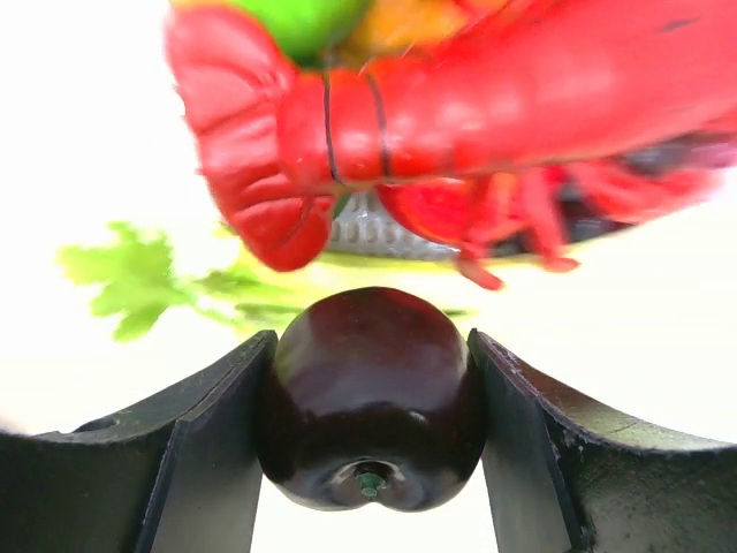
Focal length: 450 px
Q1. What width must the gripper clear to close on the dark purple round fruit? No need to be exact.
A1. 0.06 metres

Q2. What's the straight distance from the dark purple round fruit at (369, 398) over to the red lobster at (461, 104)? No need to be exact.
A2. 0.08 metres

